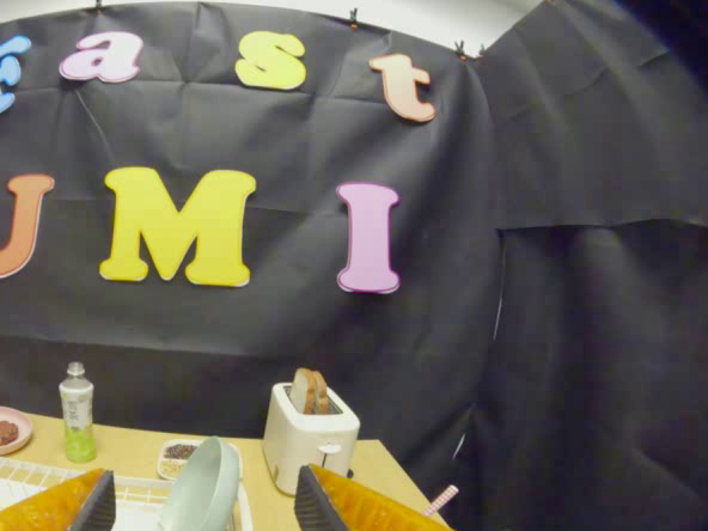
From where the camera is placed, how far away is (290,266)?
0.90 metres

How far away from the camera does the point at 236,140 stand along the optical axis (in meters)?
0.87

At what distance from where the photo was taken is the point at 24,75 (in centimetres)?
65.6

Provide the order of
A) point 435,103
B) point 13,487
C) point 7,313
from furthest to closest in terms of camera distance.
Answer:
1. point 435,103
2. point 7,313
3. point 13,487

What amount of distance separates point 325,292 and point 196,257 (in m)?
0.32

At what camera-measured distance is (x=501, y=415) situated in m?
0.91

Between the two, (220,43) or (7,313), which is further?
(220,43)

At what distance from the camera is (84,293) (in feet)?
2.35

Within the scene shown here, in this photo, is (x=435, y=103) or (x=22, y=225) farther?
(x=435, y=103)

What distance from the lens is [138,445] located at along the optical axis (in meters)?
0.60

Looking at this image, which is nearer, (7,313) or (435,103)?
(7,313)

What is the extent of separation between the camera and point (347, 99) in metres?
0.99

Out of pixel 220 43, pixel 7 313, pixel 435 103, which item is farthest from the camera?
pixel 435 103

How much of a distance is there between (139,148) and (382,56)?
805 millimetres

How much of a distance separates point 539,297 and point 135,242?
99.0 cm

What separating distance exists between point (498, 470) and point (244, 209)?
99.3 centimetres

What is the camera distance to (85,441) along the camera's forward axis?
48.8 cm

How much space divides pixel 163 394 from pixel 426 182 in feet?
3.01

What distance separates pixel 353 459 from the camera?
72.3 centimetres

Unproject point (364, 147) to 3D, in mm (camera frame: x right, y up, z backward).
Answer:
(49, 357, -993)

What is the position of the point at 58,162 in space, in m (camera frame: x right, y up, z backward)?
(-0.672, 0.330, -0.703)

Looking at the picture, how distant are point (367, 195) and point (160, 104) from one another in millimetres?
579

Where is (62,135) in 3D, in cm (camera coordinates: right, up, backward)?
(-66.5, 41.7, -70.8)
